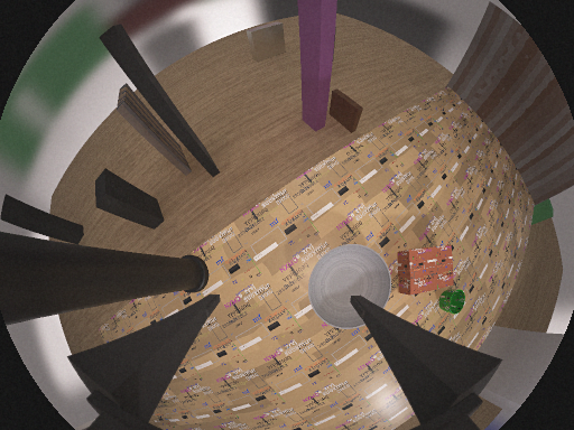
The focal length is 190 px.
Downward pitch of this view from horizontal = 73 deg
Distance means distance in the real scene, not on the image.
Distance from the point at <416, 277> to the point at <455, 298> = 18.9 cm
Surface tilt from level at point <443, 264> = 0 deg
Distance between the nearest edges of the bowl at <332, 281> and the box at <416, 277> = 4.3 cm
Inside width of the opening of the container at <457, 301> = 5.8 cm
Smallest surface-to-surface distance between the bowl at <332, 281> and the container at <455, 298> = 17.7 cm
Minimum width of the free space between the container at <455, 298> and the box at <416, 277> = 2.1 cm
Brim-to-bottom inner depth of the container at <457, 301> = 4.5 cm
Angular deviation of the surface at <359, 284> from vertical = 88 deg
